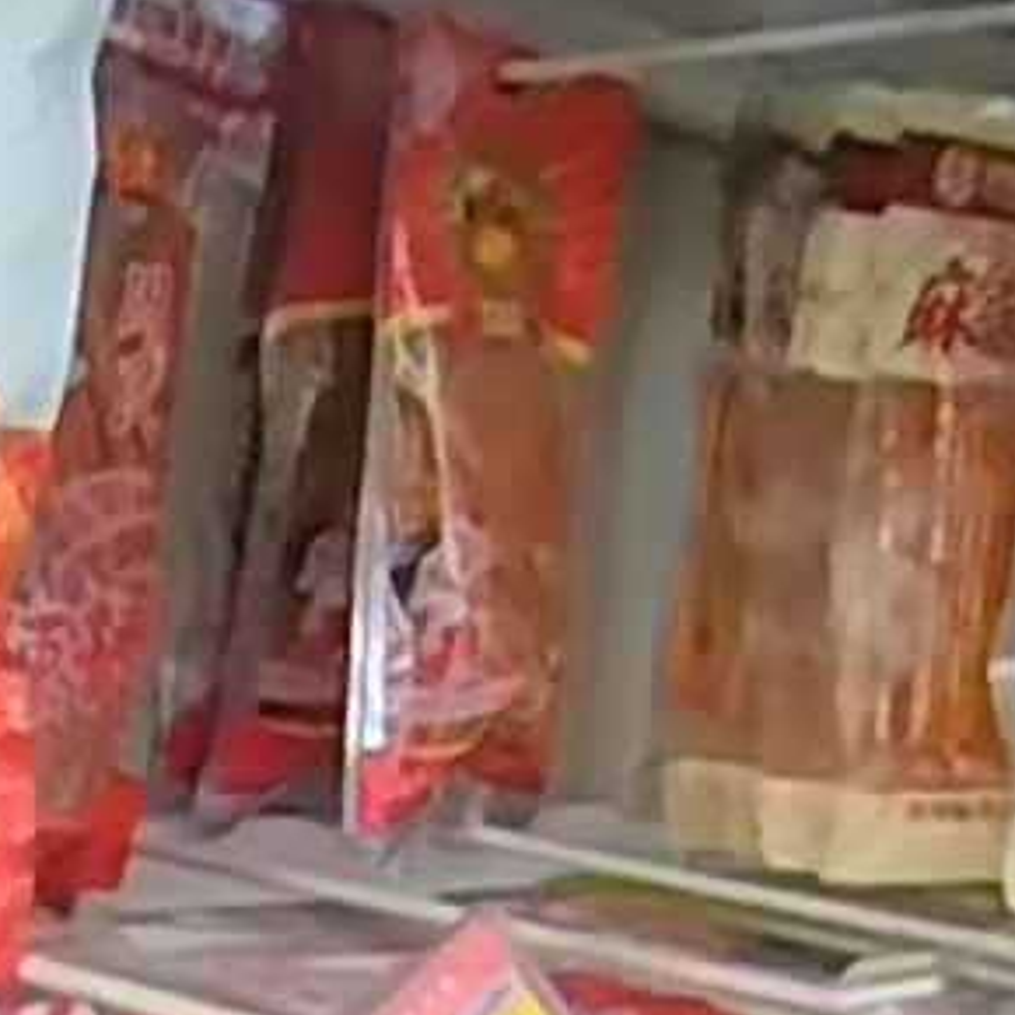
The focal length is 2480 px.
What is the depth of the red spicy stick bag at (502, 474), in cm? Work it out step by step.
Edges: (476, 30), (383, 837)
True span ≈ 26.0 cm
Span in pixels = √((476 - 383)² + (837 - 30)²) = 812 px
Depth = focal length × true span / span in pixels = 2480 × 26.0 / 812 = 79.4 cm
